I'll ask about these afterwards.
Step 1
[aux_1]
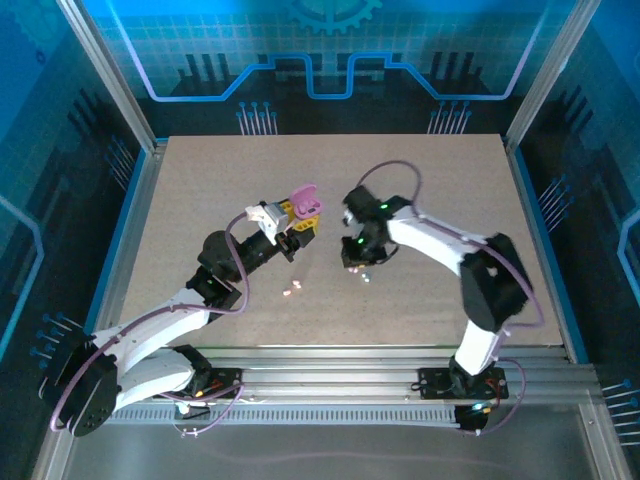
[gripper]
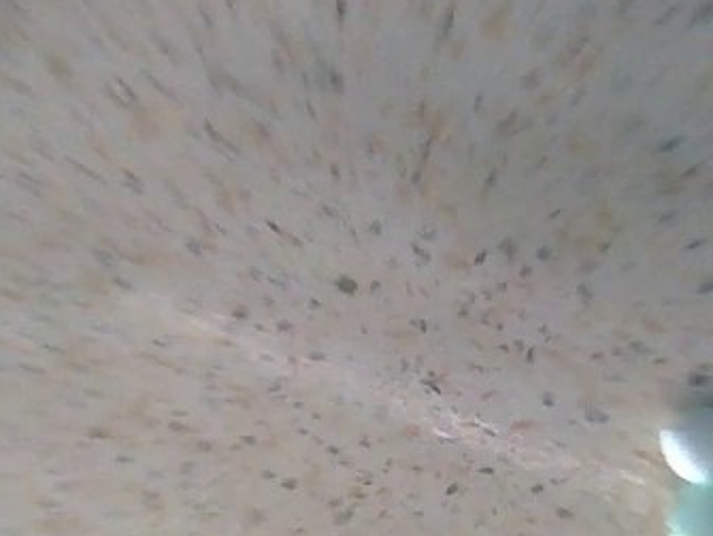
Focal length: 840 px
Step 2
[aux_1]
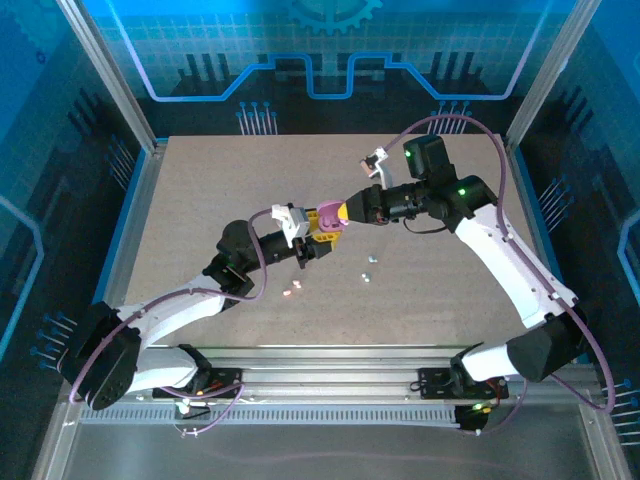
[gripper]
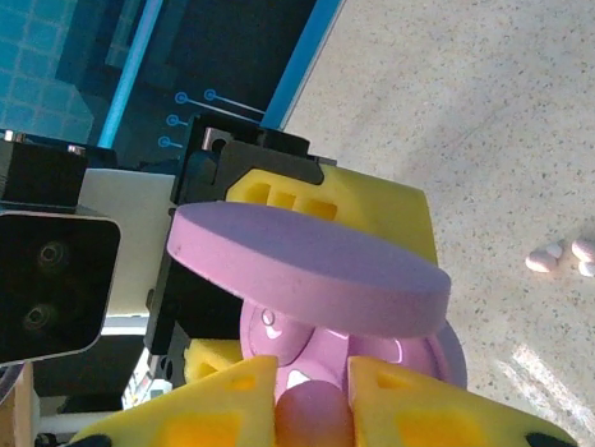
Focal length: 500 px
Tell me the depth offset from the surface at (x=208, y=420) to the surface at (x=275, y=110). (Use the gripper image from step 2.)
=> Around 709 millimeters deeper.
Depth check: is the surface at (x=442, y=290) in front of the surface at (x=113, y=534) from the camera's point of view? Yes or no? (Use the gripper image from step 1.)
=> yes
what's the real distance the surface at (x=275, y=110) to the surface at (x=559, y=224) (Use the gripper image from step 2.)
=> Around 501 millimeters.
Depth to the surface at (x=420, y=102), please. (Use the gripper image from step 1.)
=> Looks like 139 millimeters.
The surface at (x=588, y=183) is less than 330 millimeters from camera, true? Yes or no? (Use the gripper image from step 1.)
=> yes
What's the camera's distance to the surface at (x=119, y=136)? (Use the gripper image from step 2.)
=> 722 millimeters.
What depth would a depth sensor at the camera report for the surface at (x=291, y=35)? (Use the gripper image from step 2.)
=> That's 741 millimeters.
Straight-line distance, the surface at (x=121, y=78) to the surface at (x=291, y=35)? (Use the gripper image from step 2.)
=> I'd say 255 millimeters.
